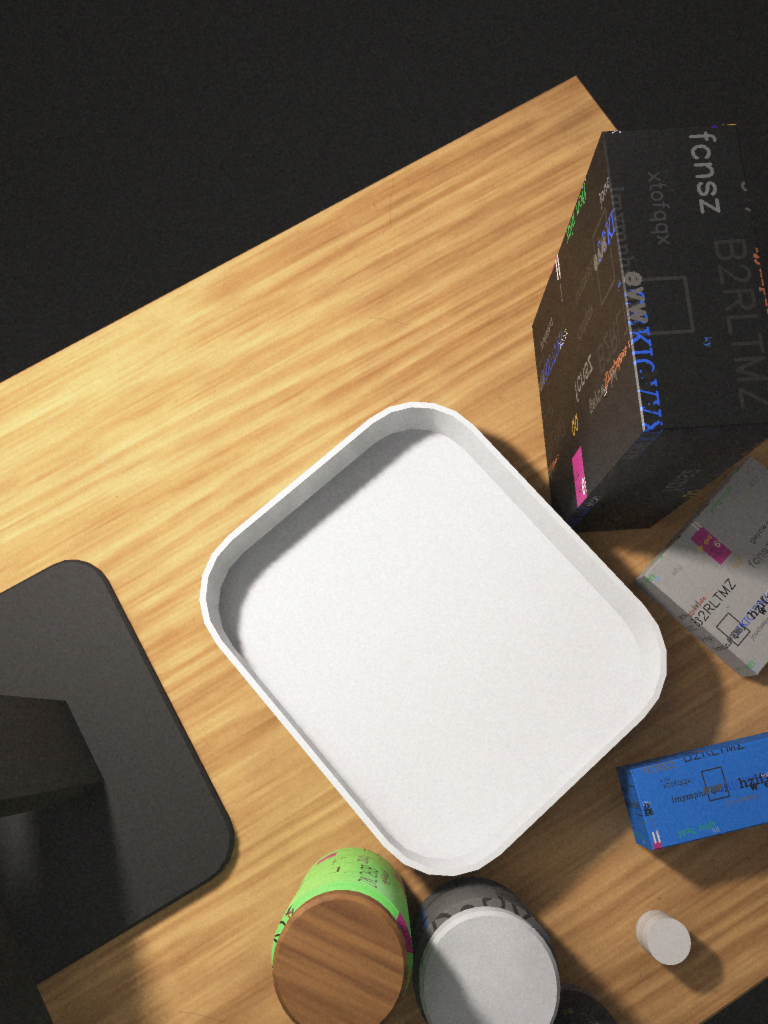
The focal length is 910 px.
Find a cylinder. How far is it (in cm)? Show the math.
Position in the image: (663, 937)
Opposite edges: (651, 954), (675, 919)
Size in pixels = √((675 - 651)² + (954 - 919)²) = 42 px
Physical size ≈ 2.4 cm
Distance from the camera = focal length · physical size / size in pixels = 910 · 2.4 / 42 = 52.0 cm
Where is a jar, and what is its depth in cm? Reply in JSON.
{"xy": [482, 957], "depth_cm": 44.7}
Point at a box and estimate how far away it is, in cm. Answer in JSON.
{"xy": [721, 571], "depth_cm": 56.0}
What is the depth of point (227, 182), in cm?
169.9
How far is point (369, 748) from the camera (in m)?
0.560
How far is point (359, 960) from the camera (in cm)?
39.7
